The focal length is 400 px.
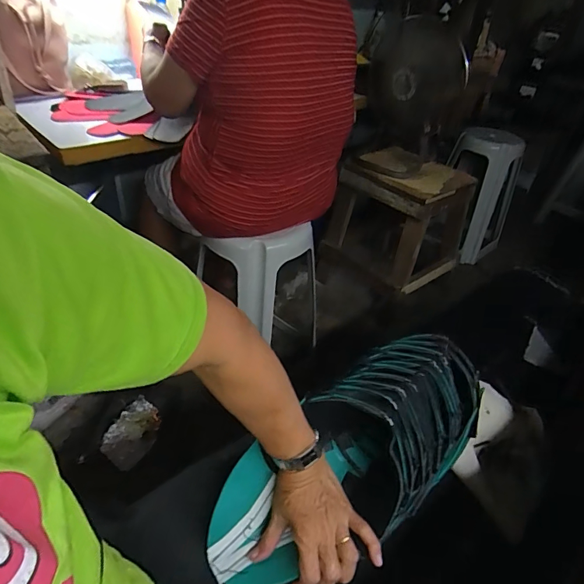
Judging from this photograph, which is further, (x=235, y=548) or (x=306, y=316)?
(x=306, y=316)

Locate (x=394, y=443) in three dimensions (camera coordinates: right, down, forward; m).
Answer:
(0.117, 0.173, 0.458)

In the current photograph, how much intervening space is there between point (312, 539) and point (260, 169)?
0.673 meters

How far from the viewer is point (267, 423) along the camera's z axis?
0.425 metres

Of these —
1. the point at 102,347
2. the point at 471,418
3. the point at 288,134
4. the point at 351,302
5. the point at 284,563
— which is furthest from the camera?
the point at 351,302

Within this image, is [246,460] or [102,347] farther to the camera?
[246,460]

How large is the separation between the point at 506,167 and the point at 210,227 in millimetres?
1326

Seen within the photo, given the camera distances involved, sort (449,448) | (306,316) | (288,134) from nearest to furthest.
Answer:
(449,448)
(288,134)
(306,316)

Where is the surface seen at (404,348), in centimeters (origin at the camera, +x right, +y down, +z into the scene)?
(16.4, 8.2, 58.3)

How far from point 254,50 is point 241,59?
0.106 ft

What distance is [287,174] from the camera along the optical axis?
864 millimetres

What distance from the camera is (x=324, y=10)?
0.740 metres

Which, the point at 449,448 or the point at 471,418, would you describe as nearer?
the point at 449,448

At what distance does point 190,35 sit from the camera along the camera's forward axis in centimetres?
76.2

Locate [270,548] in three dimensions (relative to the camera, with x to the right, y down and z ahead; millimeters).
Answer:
(-25, 293, 459)

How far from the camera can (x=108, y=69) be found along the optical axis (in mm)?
1277

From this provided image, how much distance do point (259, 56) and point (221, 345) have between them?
59.8cm

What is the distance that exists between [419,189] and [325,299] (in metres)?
0.700

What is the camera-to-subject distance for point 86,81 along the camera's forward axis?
1237 mm

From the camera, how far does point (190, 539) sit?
50.6 centimetres

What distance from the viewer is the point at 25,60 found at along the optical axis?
1.071 metres

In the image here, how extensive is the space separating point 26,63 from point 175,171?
524mm

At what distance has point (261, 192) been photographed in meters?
0.865
